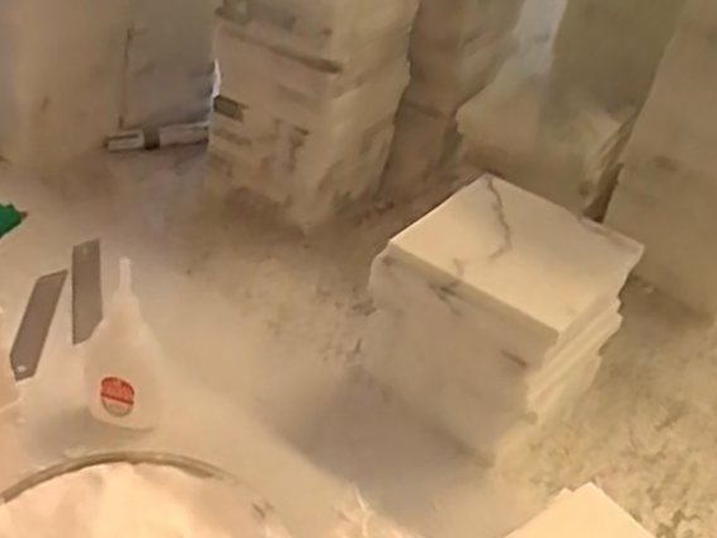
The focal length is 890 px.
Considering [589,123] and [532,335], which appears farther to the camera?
[589,123]

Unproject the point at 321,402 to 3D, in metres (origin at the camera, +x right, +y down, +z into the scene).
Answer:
(-0.022, 0.078, 0.521)

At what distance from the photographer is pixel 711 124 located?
1.875ft

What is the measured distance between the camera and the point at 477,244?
471 millimetres

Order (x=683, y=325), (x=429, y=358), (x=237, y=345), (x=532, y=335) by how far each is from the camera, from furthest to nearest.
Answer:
(x=683, y=325)
(x=237, y=345)
(x=429, y=358)
(x=532, y=335)

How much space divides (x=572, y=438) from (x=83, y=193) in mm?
394

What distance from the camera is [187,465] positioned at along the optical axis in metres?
0.416

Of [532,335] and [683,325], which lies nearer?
[532,335]

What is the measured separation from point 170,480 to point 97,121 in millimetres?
400

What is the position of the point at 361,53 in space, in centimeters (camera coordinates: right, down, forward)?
(0.2, -14.3, 59.1)

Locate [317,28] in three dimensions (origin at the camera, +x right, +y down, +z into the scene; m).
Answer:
(-0.025, -0.150, 0.556)

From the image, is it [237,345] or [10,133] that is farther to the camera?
[10,133]

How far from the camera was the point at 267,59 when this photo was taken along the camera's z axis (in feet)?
1.958

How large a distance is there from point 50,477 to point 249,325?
0.195 metres

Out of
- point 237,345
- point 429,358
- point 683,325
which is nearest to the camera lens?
point 429,358

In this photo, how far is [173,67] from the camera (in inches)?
29.42

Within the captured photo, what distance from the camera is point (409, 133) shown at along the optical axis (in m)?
0.701

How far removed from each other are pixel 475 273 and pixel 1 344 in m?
0.245

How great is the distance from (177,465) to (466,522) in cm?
15.3

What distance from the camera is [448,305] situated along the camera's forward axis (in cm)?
46.1

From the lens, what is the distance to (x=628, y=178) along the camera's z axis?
2.058ft

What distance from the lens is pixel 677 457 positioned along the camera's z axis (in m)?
0.521

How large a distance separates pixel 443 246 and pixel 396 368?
90 mm
